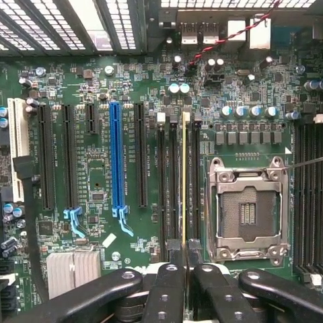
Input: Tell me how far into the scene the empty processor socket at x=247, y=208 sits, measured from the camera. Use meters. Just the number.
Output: 0.240
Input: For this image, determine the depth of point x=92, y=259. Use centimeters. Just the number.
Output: 23.5
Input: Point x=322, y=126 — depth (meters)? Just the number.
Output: 0.236
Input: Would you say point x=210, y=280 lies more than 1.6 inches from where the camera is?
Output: yes
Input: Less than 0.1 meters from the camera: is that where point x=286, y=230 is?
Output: no
